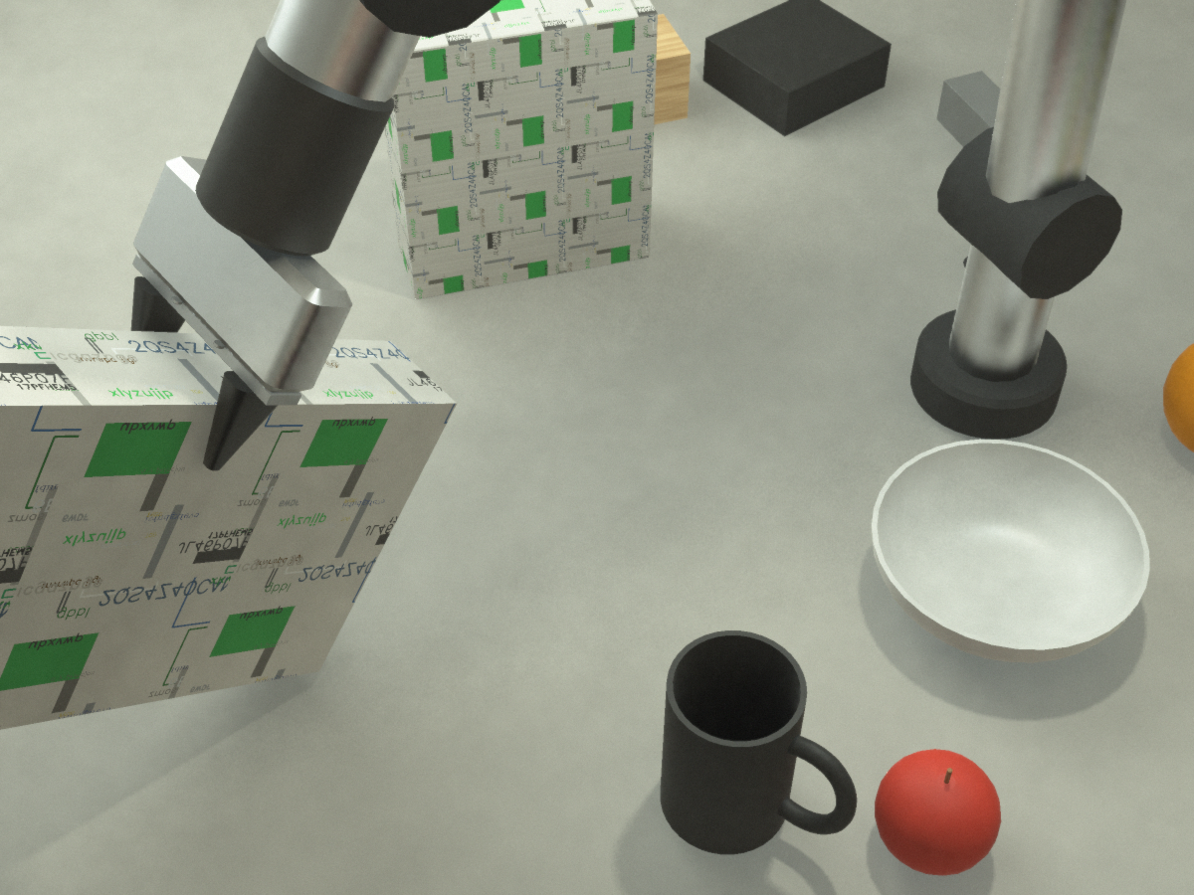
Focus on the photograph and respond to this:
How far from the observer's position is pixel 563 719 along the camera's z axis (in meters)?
0.857

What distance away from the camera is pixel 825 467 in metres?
0.983

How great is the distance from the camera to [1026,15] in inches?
31.95

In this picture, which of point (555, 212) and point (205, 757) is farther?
point (555, 212)

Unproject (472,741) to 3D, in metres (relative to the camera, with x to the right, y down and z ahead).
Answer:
(-0.066, 0.156, 0.847)

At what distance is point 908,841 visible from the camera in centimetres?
76.5

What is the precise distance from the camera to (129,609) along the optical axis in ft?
2.373

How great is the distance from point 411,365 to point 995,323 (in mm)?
363

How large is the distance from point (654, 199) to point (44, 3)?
0.572 metres

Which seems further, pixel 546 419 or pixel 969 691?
pixel 546 419

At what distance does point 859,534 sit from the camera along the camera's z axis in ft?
3.105

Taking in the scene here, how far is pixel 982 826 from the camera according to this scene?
76.1 centimetres

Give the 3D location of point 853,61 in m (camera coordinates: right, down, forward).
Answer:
(0.195, -0.294, 1.216)

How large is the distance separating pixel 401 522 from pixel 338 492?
0.177 metres

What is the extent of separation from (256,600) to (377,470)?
0.285 feet

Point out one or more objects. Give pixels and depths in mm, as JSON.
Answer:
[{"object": "box", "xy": [525, 144], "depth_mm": 1021}]

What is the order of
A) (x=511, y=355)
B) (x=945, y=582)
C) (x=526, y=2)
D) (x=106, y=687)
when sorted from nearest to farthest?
(x=106, y=687), (x=945, y=582), (x=526, y=2), (x=511, y=355)

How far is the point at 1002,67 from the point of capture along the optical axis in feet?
4.209
